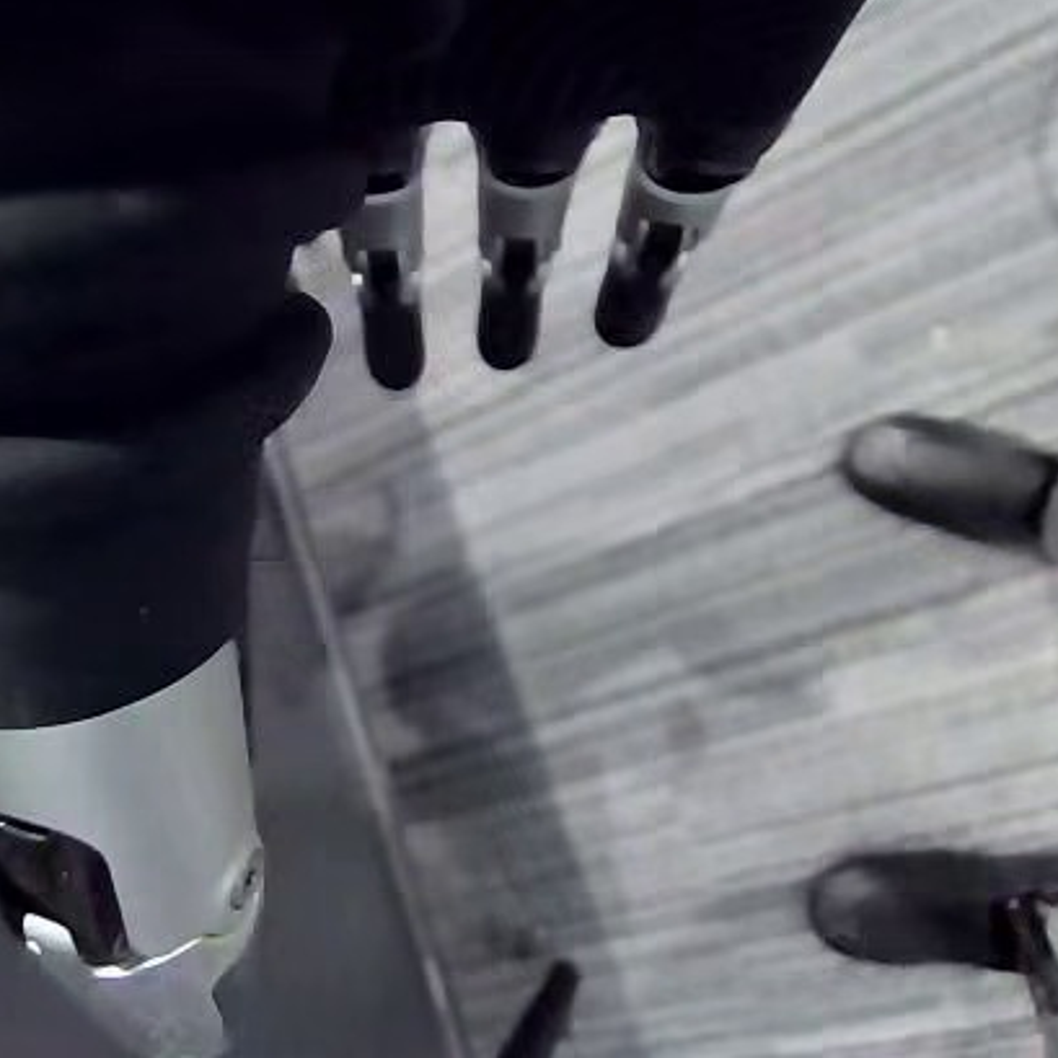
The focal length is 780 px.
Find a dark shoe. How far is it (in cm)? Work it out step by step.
Position in the image: (960, 477)
Endpoints: (932, 526), (966, 423)
Size in the image = √((966 - 932)² + (526 - 423)²) = 108 px
Physical size ≈ 6.8 cm
Distance = focal length × physical size / size in the image = 780 × 6.8 / 108 = 49.1 cm
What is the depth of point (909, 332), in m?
0.519
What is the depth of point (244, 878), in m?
0.088
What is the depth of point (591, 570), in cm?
58.5
